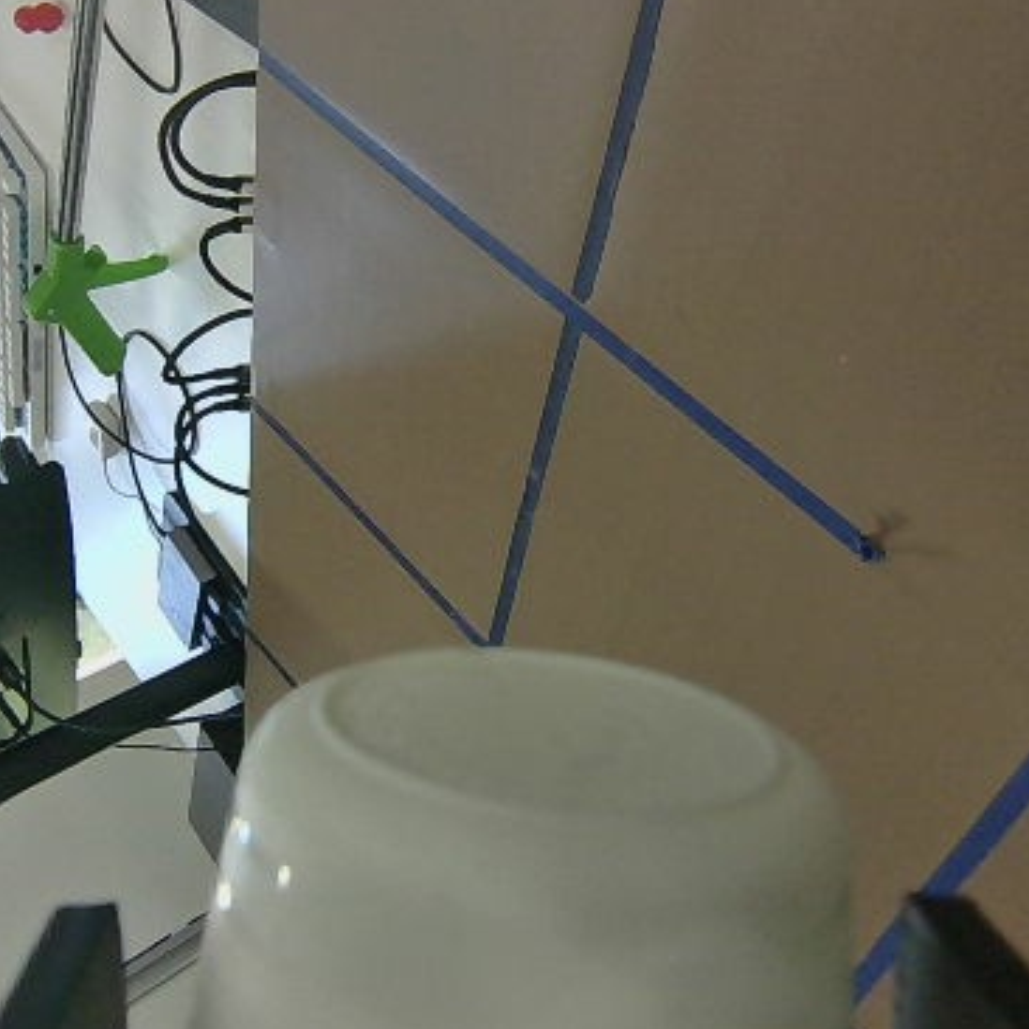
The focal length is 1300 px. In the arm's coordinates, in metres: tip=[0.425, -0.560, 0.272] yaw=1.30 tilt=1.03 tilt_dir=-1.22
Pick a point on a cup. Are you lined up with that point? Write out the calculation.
Cup: at (527, 909)
Spot straight below the gripper: right of the image
Offset right in the image: about 0.014 m, ignoring height (the point only appears left of the landing spot because of the viewpoint)
Offset up in the image: about 0.032 m
Image right, in the arm's axes = (cos(yaw), sin(yaw)) = (cos(1.30), sin(1.30)) = (0.267, 0.964)
Image up, in the arm's axes = (-sin(yaw), cos(yaw)) = (-0.964, 0.267)
Move = offset right * image right + offset up * image up = 0.014 * (0.267, 0.964) + 0.032 * (-0.964, 0.267) = (-0.027, 0.022) m
New position = tip + move = (0.425, -0.560) + (-0.027, 0.022) = (0.398, -0.538) m
Length of the move = sqrt((-0.027)^2 + 0.022^2) = 0.035 m
Lined up (within 0.02 m)? 0.035 >= 0.02, so no
